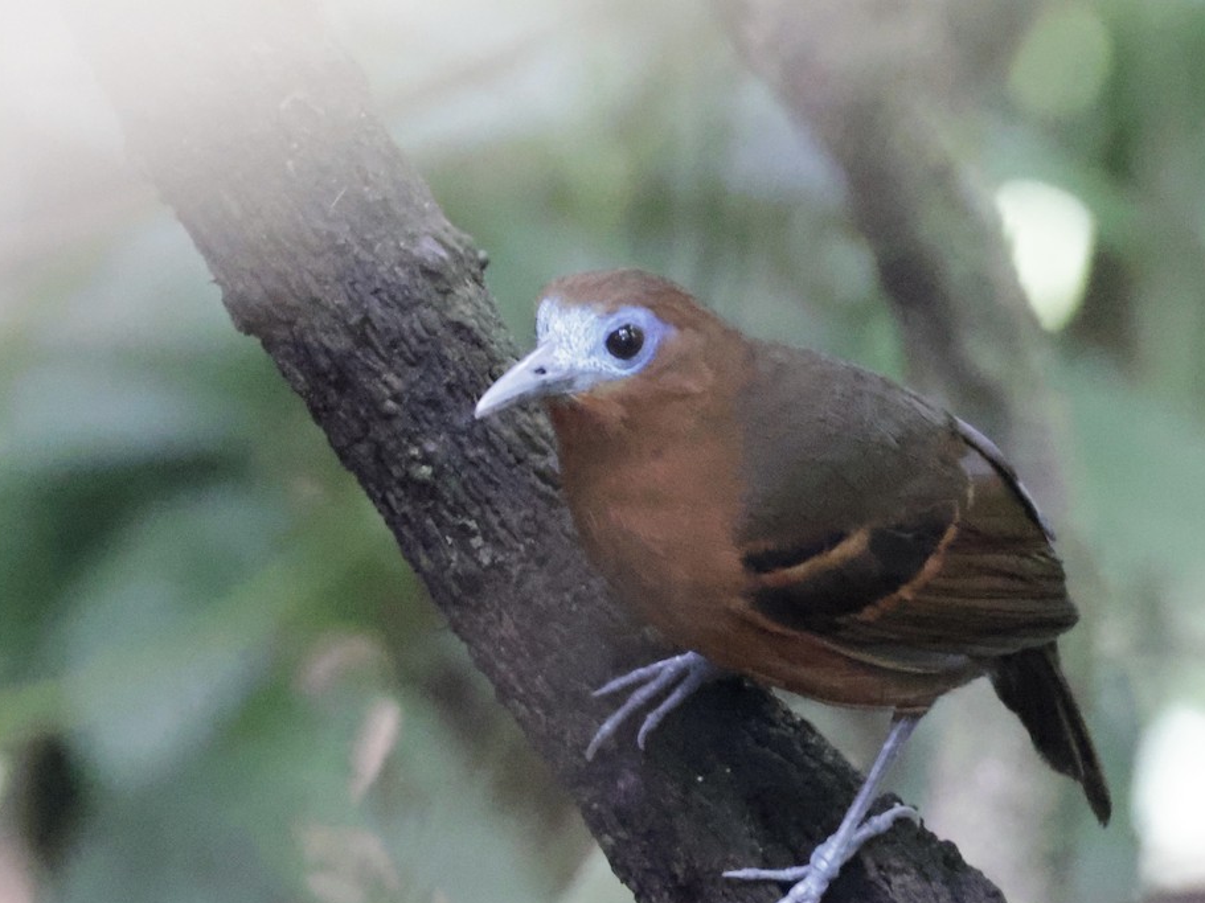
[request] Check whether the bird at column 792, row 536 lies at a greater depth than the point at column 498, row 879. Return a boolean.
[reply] false
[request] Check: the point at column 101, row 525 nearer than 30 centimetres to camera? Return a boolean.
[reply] false
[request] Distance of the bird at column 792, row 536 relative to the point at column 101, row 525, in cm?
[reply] Roughly 16.7 centimetres in a straight line.
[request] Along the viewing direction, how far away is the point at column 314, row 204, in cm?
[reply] That's 38.8 centimetres.
